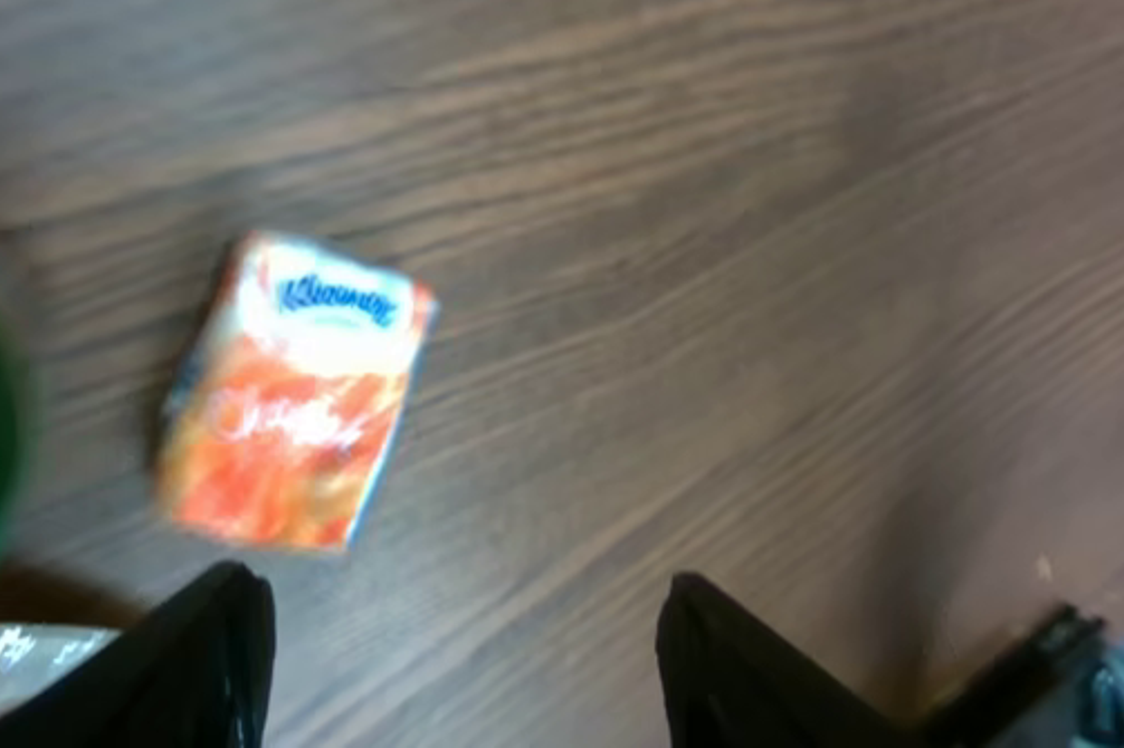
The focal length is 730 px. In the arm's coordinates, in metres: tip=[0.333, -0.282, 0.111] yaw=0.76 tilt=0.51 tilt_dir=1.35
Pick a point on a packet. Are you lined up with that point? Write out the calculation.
Packet: pixel (291, 387)
Spot straight below the gripper: (302, 426)
Offset right in the image ≈ -0.002 m
Offset up in the image ≈ 0.009 m
Image right, in the arm's axes = (cos(yaw), sin(yaw)) = (cos(0.76), sin(0.76)) = (0.725, 0.689)
Image up, in the arm's axes = (-sin(yaw), cos(yaw)) = (-0.689, 0.725)
Move = offset right × image right + offset up × image up = -0.002 × (0.725, 0.689) + 0.009 × (-0.689, 0.725) = (-0.008, 0.005) m
Goal = tip + move = (0.333, -0.282) + (-0.008, 0.005) = (0.325, -0.277) m
Length of the move = √((-0.008)² + 0.005²) = 0.009 m
Lined up (within 0.02 m)? 0.009 < 0.02, so yes
